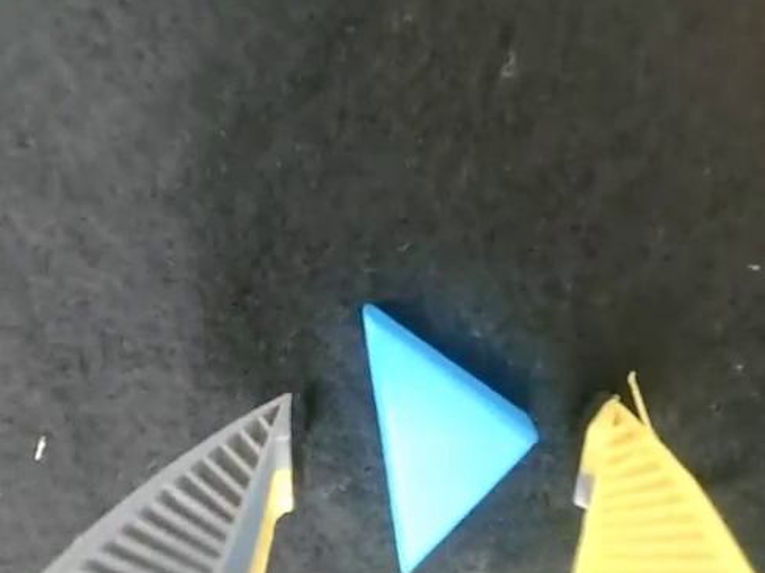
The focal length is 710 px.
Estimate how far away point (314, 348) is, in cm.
11.5
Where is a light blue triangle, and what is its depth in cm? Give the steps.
Position in the image: (441, 440)
Opposite edges: (379, 440), (529, 418)
Size in the image = √((529 − 379)² + (440 − 418)²) = 152 px
Actual size ≈ 2.4 cm
Distance from the camera = focal length × actual size / size in the image = 710 × 2.4 / 152 = 11.2 cm
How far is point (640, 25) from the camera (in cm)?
9.5
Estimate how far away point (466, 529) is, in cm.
12.7
